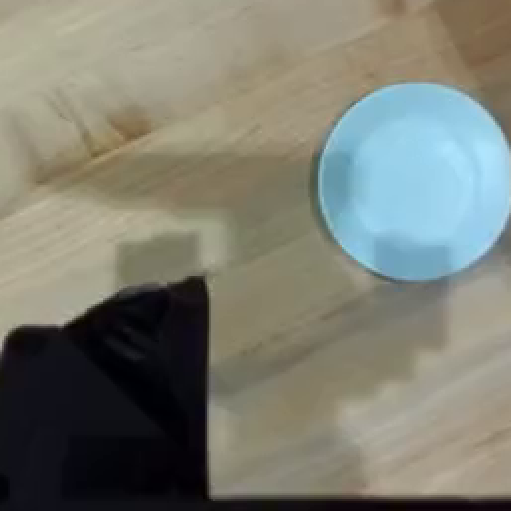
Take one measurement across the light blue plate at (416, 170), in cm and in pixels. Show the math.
True span ~ 11.4 cm
Opposite edges: (416, 84), (416, 281)
Span in pixels = 281 - 84 = 197 px
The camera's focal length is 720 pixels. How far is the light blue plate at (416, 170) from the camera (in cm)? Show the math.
Depth = focal length * true span / span in pixels = 720 * 11.4 / 197 = 41.7 cm
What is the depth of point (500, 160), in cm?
42.1
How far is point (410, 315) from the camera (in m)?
0.43
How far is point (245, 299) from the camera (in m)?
0.42
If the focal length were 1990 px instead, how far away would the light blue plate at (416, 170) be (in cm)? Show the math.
Depth = focal length * true span / span in pixels = 1990 * 11.4 / 197 = 115.2 cm
